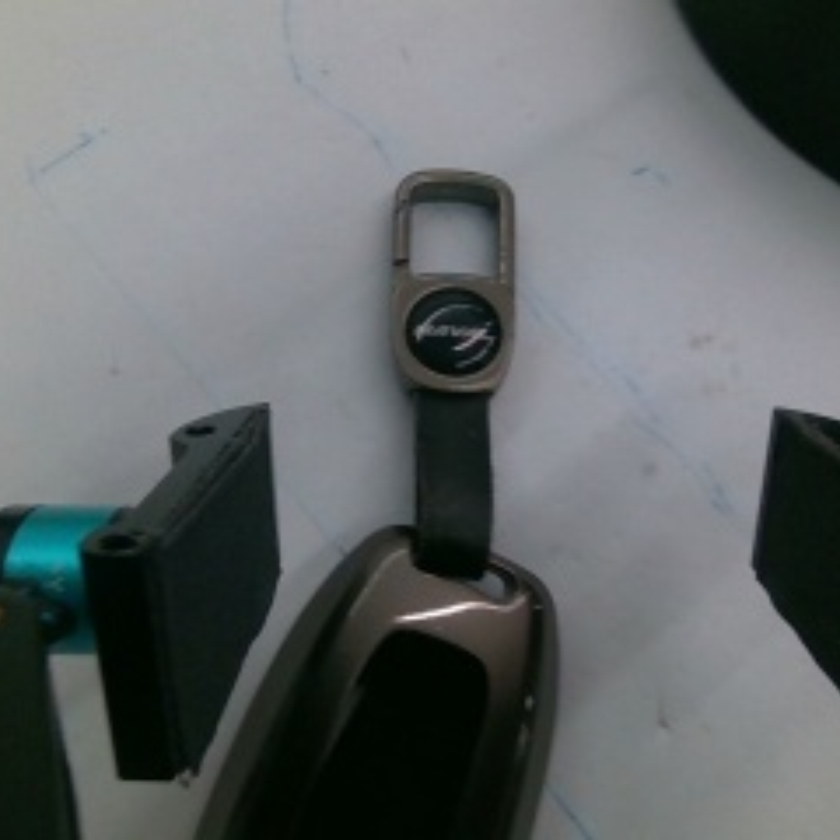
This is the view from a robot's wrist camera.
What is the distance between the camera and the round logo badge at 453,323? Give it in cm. around 12.6cm
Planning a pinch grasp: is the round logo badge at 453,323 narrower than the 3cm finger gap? yep
